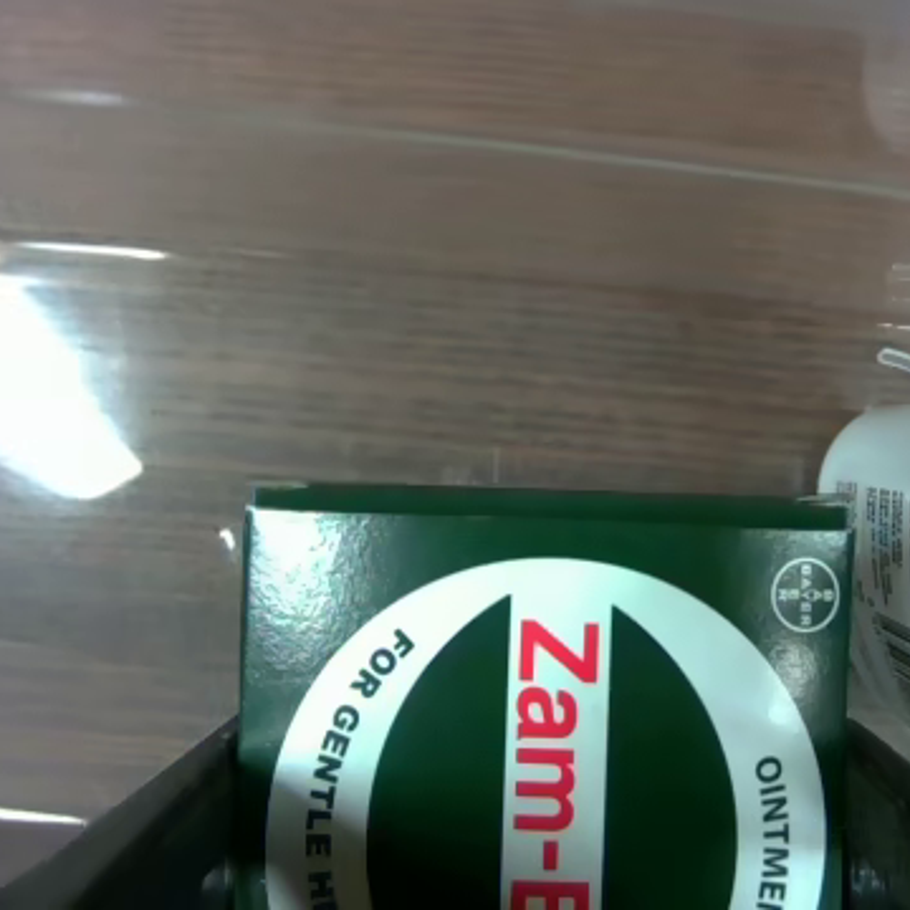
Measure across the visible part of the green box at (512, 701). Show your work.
Real span ≈ 5.8 cm
Edge pixels: (244, 695), (843, 709)
Apparent span = √((843 - 244)² + (709 - 695)²) = 599 px
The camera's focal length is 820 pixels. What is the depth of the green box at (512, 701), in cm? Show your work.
Depth = focal length · real span / apparent span = 820 · 5.8 / 599 = 7.9 cm
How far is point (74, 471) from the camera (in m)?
0.160
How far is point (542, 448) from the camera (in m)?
0.162
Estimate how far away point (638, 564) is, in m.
0.079
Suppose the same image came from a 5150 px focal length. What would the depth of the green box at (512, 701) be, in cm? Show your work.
Depth = focal length · real span / apparent span = 5150 · 5.8 / 599 = 49.9 cm
